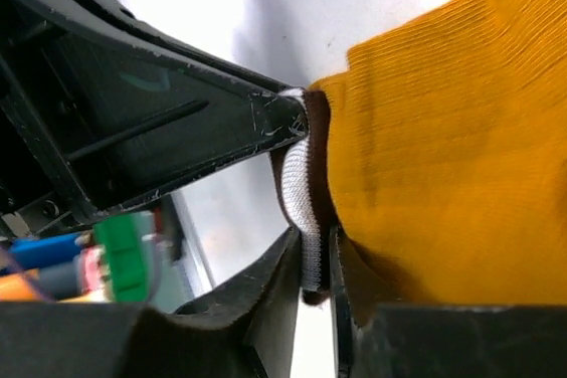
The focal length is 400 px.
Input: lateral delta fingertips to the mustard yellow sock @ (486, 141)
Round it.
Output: Right: 4 centimeters
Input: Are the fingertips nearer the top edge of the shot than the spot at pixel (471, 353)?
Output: Yes
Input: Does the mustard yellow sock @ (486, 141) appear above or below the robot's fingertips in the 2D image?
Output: Above
